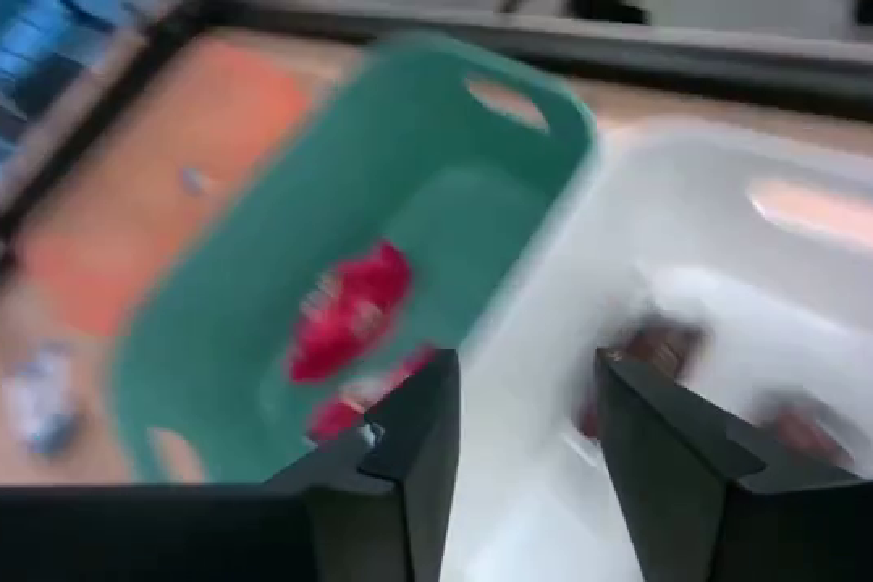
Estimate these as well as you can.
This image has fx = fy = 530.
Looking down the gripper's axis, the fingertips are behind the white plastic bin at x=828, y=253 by 6.0 centimeters.
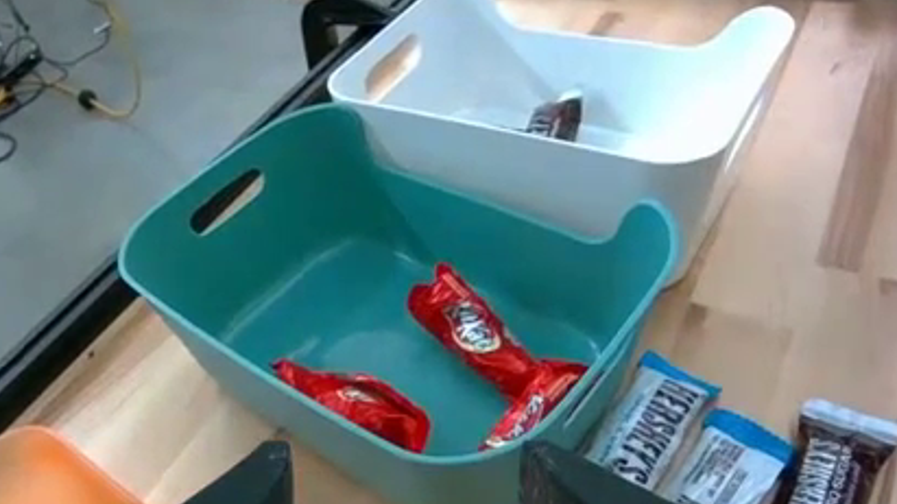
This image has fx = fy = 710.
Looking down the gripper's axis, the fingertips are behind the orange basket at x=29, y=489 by 14.0 centimeters.
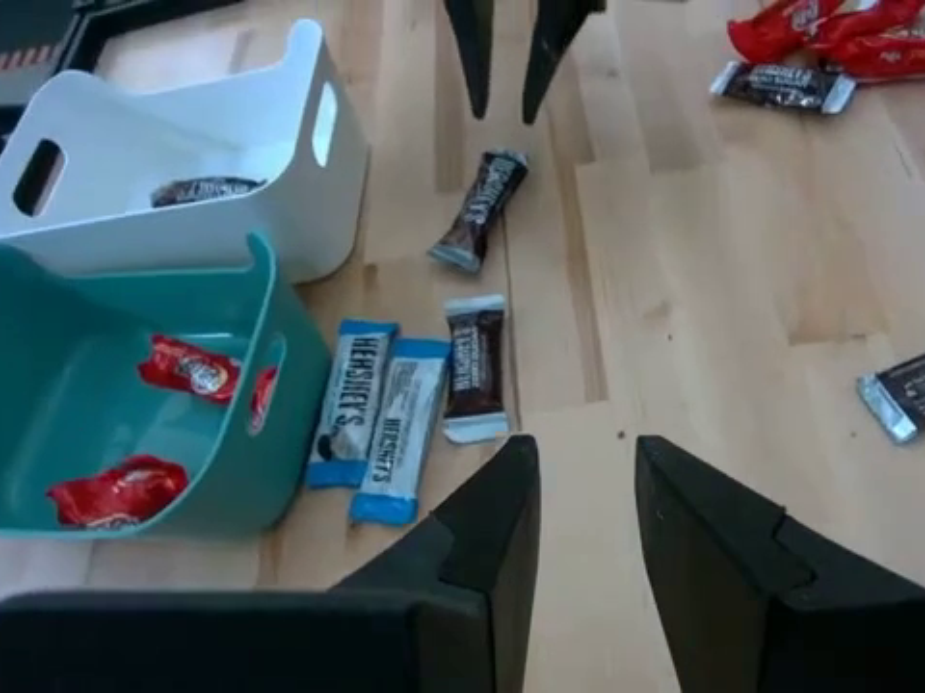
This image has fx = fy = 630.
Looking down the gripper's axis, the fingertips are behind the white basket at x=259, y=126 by 35.1 centimeters.
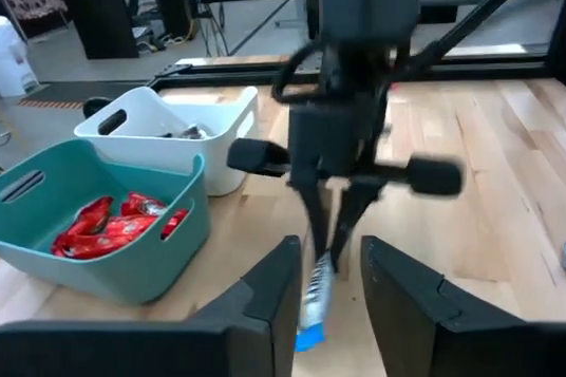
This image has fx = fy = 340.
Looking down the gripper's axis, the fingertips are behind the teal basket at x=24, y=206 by 22.4 centimeters.
